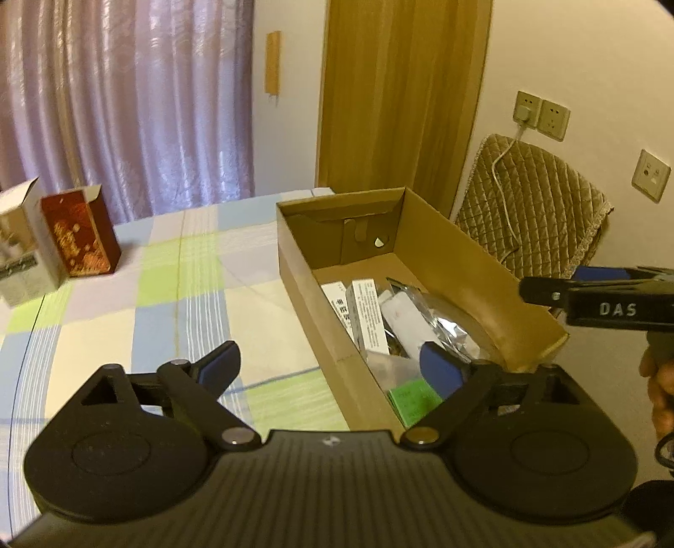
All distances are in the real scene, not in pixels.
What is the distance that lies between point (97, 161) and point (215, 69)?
679 mm

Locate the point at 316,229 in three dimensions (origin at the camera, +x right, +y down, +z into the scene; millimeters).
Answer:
(-21, -56, 455)

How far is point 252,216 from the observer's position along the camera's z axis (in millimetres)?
629

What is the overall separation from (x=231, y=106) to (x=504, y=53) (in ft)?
3.70

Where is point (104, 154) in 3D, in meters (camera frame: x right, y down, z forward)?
(-1.037, -0.519, 1.089)

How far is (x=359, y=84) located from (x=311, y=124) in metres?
0.15

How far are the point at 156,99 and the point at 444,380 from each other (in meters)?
1.49

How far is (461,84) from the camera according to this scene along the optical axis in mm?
716

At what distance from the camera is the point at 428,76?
66.7 centimetres

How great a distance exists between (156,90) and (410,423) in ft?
4.86

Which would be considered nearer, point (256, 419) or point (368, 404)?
point (368, 404)

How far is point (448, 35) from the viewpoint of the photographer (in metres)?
0.60

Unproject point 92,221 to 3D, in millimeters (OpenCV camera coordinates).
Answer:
(-375, -74, 385)

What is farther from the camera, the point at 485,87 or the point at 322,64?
the point at 485,87

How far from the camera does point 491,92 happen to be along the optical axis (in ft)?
2.35

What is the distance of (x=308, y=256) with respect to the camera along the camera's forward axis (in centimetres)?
48.2

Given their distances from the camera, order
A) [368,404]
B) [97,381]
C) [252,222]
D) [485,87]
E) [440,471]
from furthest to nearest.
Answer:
1. [485,87]
2. [252,222]
3. [368,404]
4. [97,381]
5. [440,471]

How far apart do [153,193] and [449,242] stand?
4.723 feet

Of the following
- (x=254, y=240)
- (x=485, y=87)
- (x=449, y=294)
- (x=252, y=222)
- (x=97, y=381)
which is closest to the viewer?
(x=97, y=381)

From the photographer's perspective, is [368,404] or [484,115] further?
[484,115]

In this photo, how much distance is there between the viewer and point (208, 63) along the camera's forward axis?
106.9cm

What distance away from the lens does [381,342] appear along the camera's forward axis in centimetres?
32.7

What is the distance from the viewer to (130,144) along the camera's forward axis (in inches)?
45.03
